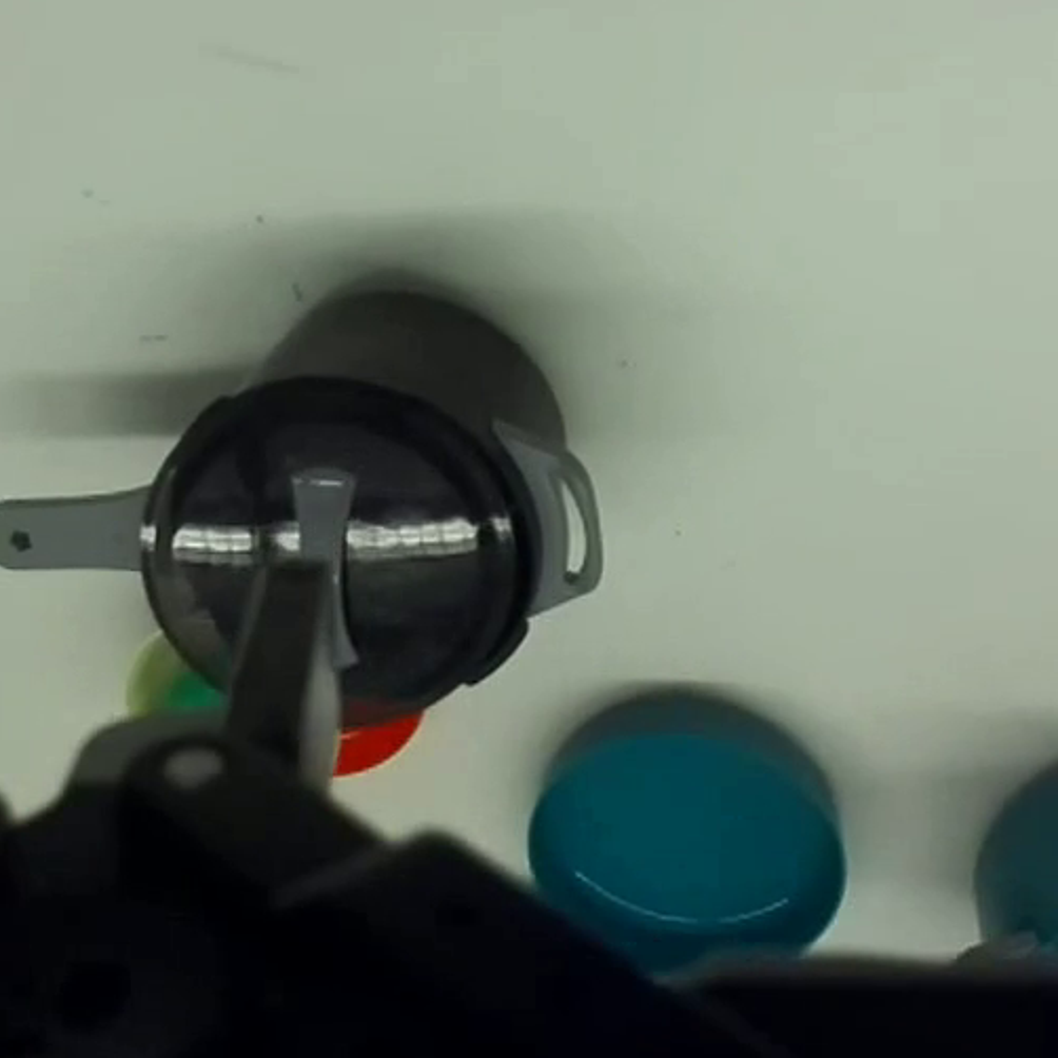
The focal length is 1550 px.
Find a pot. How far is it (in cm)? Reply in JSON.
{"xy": [401, 342], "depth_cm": 46.8}
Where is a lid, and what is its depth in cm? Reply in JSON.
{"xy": [426, 610], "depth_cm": 45.9}
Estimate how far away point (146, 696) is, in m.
0.548
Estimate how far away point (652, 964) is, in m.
0.595
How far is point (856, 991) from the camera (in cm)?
9.5
